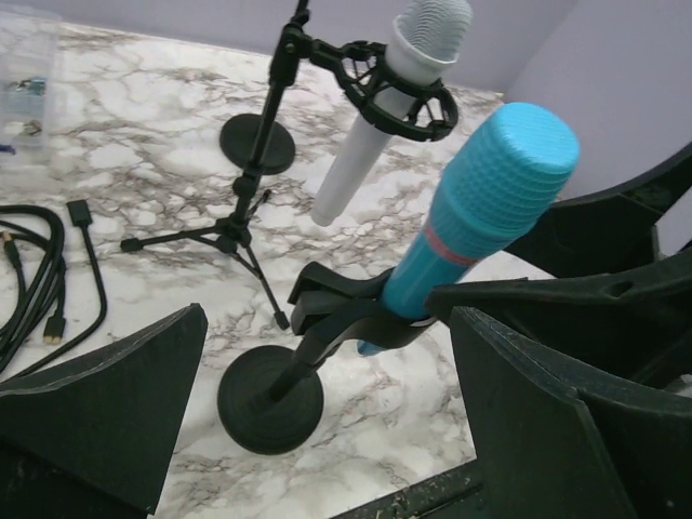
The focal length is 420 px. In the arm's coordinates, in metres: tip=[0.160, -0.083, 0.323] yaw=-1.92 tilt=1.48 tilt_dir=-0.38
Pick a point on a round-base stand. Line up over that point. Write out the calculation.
Round-base stand: pixel (263, 426)
Where the gripper would land: (214, 463)
Error right in the picture ≈ 0.040 m
Error up in the picture ≈ 0.035 m
Picture right, in the arm's axes = (cos(yaw), sin(yaw)) = (cos(-1.92), sin(-1.92)) = (-0.342, -0.940)
Picture up, in the arm's axes = (-sin(yaw), cos(yaw)) = (0.940, -0.342)
Move = error right · picture right + error up · picture up = 0.040 · (-0.342, -0.940) + 0.035 · (0.940, -0.342) = (0.019, -0.050) m
Goal = tip + move = (0.160, -0.083) + (0.019, -0.050) = (0.179, -0.133) m
Length of the move = √(0.019² + (-0.050)²) = 0.053 m
Already lined up (within 0.02 m)? 0.053 ≥ 0.02, so no
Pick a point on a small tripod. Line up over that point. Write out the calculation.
Small tripod: pixel (231, 229)
Where the gripper would land: (214, 463)
Error right in the picture ≈ -0.029 m (as if seen from straight overhead; perspective puts the point's pixel right of the landing spot)
Error up in the picture ≈ 0.217 m
Picture right, in the arm's axes = (cos(yaw), sin(yaw)) = (cos(-1.92), sin(-1.92)) = (-0.342, -0.940)
Picture up, in the arm's axes = (-sin(yaw), cos(yaw)) = (0.940, -0.342)
Move = error right · picture right + error up · picture up = -0.029 · (-0.342, -0.940) + 0.217 · (0.940, -0.342) = (0.214, -0.047) m
Goal = tip + move = (0.160, -0.083) + (0.214, -0.047) = (0.374, -0.130) m
Length of the move = √(0.214² + (-0.047)²) = 0.219 m
Already lined up (within 0.02 m)? 0.219 ≥ 0.02, so no
